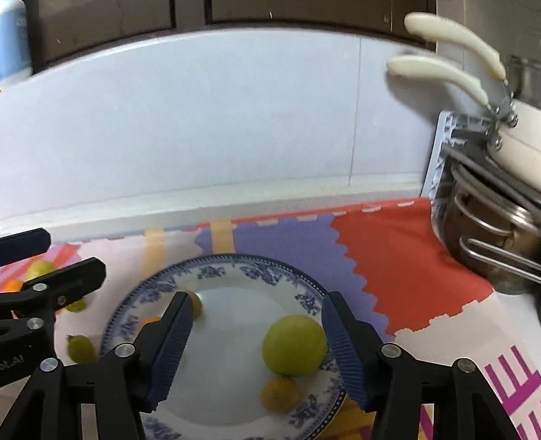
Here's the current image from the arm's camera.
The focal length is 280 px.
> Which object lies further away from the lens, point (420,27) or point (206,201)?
Point (206,201)
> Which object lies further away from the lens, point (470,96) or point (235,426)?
Point (470,96)
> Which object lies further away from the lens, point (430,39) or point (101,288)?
Point (101,288)
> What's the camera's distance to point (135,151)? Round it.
About 11 inches
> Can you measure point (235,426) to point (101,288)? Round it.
About 8 inches
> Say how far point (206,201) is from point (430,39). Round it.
About 13 inches
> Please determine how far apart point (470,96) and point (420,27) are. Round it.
About 4 inches
